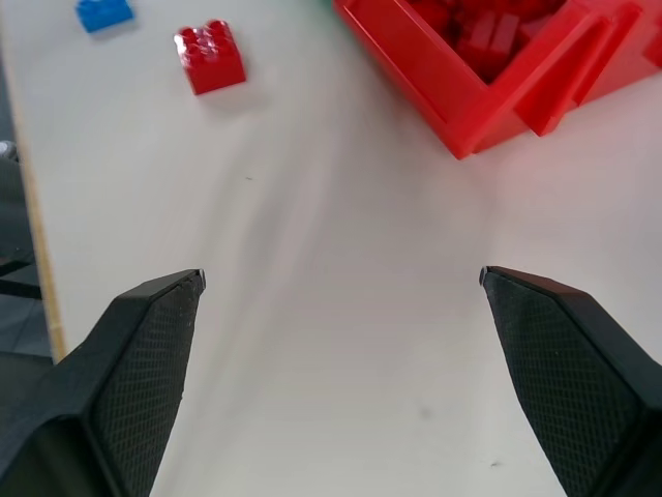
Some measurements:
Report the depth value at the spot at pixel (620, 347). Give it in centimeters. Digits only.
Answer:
6.4
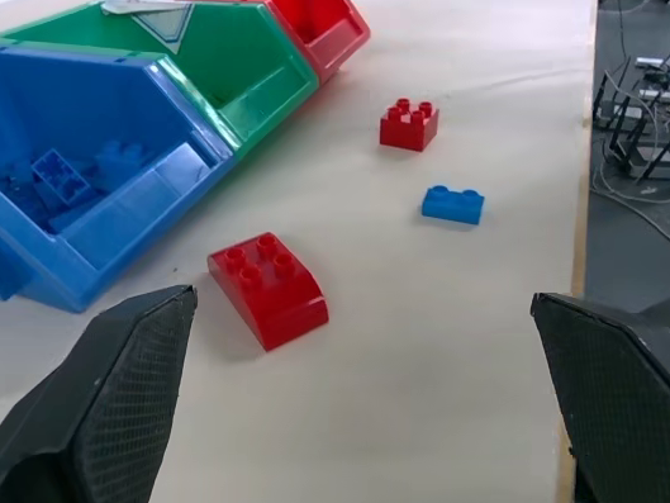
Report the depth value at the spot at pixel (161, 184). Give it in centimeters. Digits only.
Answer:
24.0
